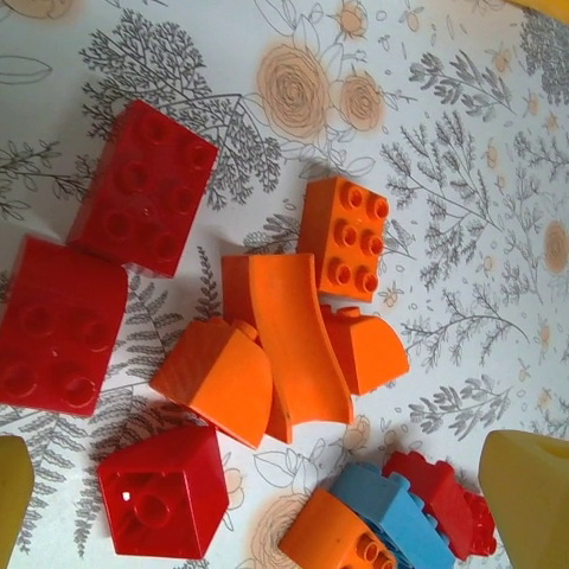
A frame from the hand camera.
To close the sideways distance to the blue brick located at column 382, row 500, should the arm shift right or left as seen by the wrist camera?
right
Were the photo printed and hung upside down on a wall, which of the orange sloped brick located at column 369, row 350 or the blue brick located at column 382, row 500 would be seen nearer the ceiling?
the blue brick
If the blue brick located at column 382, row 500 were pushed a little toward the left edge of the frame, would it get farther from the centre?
no
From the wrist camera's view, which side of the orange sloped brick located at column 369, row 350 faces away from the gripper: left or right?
right
